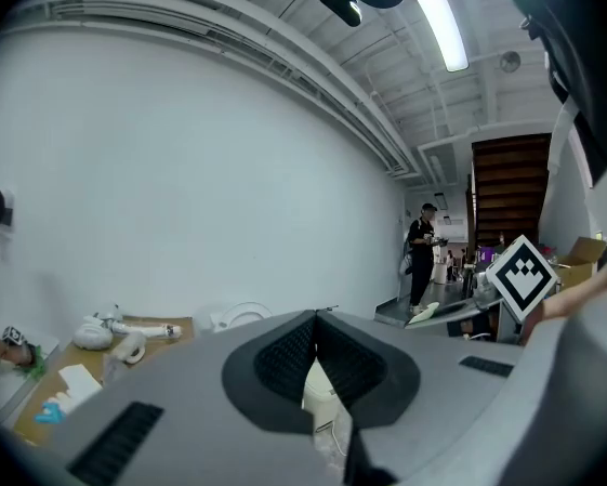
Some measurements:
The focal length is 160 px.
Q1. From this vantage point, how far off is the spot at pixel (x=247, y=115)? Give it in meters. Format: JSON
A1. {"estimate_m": 1.03}

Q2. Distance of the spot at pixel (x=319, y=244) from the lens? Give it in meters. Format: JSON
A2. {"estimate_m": 1.49}

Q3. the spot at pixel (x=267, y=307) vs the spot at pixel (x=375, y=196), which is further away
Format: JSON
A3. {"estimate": "spot at pixel (x=375, y=196)"}

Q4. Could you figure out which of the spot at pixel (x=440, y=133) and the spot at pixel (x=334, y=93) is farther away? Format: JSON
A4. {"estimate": "spot at pixel (x=440, y=133)"}

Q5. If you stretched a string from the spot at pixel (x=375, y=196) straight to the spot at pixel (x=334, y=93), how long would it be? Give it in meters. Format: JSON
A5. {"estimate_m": 1.49}

